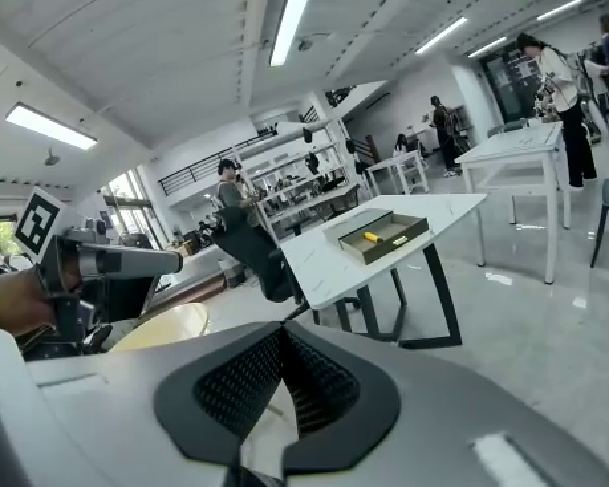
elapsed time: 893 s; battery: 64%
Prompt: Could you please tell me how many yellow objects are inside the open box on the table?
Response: One

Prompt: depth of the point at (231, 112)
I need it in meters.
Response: 3.08 metres.

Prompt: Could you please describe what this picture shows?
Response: A wide-angle view past dark gripper jaws shows a bright room with white tables, an open box holding a small yellow object, and several people in the background.

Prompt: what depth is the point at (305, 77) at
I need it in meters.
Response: 3.22 metres.

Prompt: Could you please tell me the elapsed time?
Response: 893 s

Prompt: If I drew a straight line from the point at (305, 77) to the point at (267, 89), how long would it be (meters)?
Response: 0.85 metres.

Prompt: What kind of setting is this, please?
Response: It is a bright indoor workspace with white tables, a shiny pale floor and ceiling lights.

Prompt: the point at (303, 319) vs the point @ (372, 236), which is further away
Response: The point at (303, 319).

